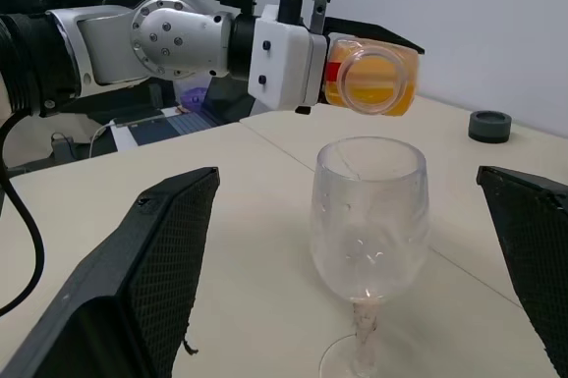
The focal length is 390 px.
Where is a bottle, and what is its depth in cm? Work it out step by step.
Location: (369, 78)
Opposite edges: (326, 69), (415, 84)
Apparent size = sqrt((415 - 326)^2 + (84 - 69)^2) = 90 px
True size ≈ 5.4 cm
Distance from the camera = focal length * true size / apparent size = 390 * 5.4 / 90 = 23.4 cm
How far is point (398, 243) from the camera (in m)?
0.206
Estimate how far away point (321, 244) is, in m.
0.225
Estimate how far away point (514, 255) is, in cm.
8.7
